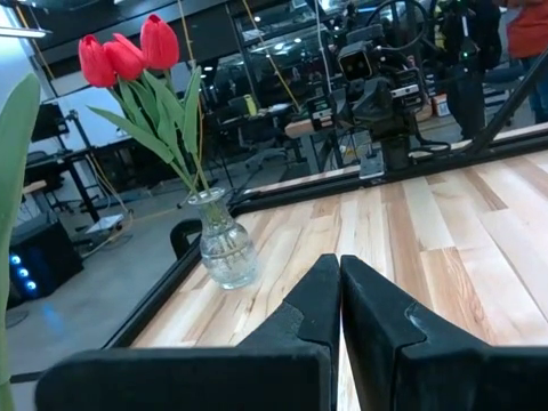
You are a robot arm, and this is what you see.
real distance the spot at pixel [180, 120] to the spot at pixel [57, 134]:
3.91 m
dist the spot at pixel [59, 271] to the spot at pixel [110, 282]:
0.57 m
distance from the spot at pixel [118, 313] to the spot at pixel [452, 338]:
2.75 m
depth to the spot at pixel [57, 134]:
3.74 m
the spot at pixel [59, 271] distance from lens:
3.30 m
